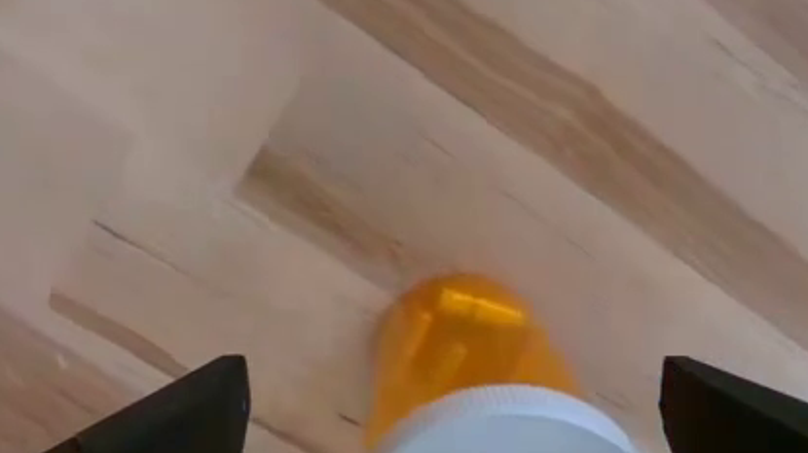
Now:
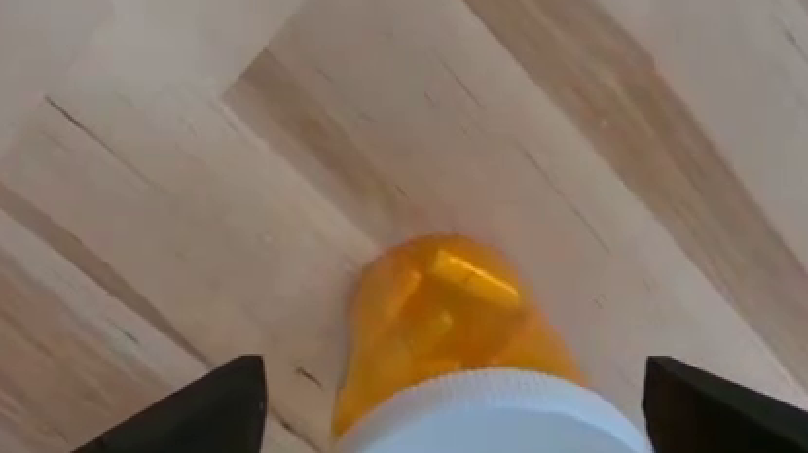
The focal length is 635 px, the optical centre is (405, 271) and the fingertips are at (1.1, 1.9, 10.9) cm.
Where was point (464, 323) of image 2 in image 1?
[477, 351]
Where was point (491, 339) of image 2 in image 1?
[503, 362]
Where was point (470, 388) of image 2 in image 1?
[472, 402]
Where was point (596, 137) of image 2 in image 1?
[564, 165]
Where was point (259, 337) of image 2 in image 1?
[298, 391]
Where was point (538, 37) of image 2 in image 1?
[493, 92]
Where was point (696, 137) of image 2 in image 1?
[654, 147]
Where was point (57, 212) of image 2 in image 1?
[115, 314]
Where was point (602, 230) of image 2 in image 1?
[588, 245]
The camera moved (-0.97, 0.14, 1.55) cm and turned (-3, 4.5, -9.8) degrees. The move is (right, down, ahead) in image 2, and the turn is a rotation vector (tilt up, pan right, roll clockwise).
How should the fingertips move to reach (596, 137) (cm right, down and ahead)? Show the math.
Match in image 1: (564, 165)
Lens distortion: small
Without the rotation = (564, 165) rotated by (3, -4.5, 9.8) degrees = (532, 157)
Parallax in x = 532 - 596 = -64 px
Pixels from centre = 532 - 405 = 127 px
Depth = (focal length · move right - pixels from centre · move ahead) / parallax = (635 · (-0.97) - 127 · 1.55) / (-64) = (-615.95 - 196.85) / (-64) = -812.8 / (-64) = 12.7 cm
Right of the camera = (x - centre x) · depth / focal length = (596 - 405) · 12.7 / 635 = 3.8 cm
Down from the camera = (y - centre y) · depth / focal length = (137 - 271) · 12.7 / 635 = -2.7 cm
From the fingertips = (right, down, depth) - fingertips = (3.8, -2.7, 12.7) - (1.1, 1.9, 10.9) = (2.7, -4.6, 1.8) cm
Between the fingers? no
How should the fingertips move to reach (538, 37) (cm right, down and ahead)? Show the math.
Match in image 1: (493, 92)
Lens distortion: small
Without the rotation = (493, 92) rotated by (3, -4.5, 9.8) degrees = (476, 71)
Parallax in x = 476 - 538 = -62 px
Pixels from centre = 476 - 405 = 71 px
Depth = (focal length · move right - pixels from centre · move ahead) / parallax = (635 · (-0.97) - 71 · 1.55) / (-62) = (-615.95 - 110.05) / (-62) = -726 / (-62) = 11.7 cm
Right of the camera = (x - centre x) · depth / focal length = (538 - 405) · 11.7 / 635 = 2.5 cm
Down from the camera = (y - centre y) · depth / focal length = (37 - 271) · 11.7 / 635 = -4.3 cm
From the fingertips = (right, down, depth) - fingertips = (2.5, -4.3, 11.7) - (1.1, 1.9, 10.9) = (1.4, -6.2, 0.8) cm
Between the fingers? no
